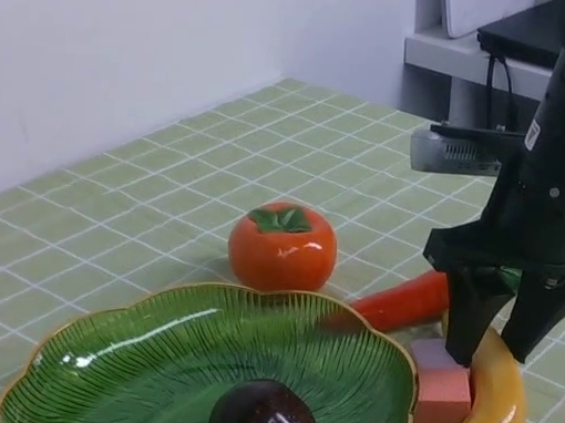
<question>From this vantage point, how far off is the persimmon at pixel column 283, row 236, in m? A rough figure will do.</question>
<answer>0.67 meters</answer>
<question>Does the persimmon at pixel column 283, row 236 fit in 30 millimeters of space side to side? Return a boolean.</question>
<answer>false</answer>
